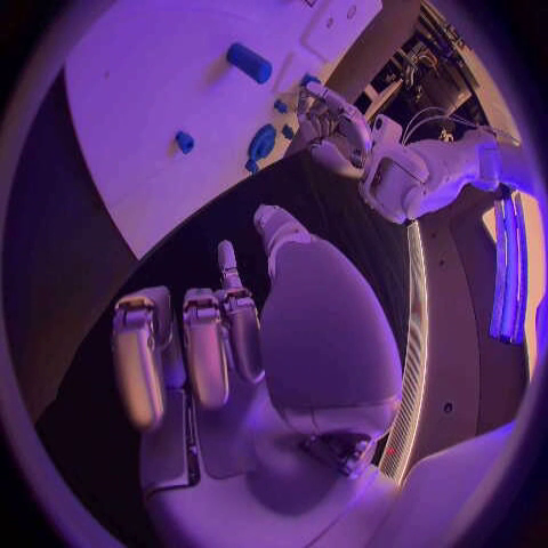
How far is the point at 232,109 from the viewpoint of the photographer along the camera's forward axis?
0.436 ft

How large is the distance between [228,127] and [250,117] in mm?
40

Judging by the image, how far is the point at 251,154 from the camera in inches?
9.51

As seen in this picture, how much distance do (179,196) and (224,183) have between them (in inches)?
4.08

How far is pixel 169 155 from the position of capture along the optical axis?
115mm

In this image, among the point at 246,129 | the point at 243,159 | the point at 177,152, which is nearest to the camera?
the point at 177,152

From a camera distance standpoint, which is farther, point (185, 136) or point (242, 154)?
point (242, 154)

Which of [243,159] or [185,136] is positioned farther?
[243,159]

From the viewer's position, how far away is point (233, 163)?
235 millimetres

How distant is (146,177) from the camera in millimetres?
107

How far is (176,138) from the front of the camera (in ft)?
0.347

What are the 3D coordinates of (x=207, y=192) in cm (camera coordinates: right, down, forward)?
(-10.5, -11.0, 23.5)

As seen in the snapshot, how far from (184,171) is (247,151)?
12.9cm

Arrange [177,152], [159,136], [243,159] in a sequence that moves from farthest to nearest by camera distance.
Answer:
1. [243,159]
2. [177,152]
3. [159,136]

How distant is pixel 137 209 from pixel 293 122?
0.329 metres

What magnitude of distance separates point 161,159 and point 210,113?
6.0 centimetres

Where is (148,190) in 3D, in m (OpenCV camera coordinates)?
(-0.125, -0.069, 0.122)

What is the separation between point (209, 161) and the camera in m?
0.180

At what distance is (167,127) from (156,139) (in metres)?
0.012

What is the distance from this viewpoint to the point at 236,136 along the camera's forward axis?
0.184m

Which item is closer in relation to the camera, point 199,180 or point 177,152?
point 177,152

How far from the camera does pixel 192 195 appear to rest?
0.205 meters

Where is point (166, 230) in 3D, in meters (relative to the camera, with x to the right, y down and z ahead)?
(-0.160, -0.054, 0.204)
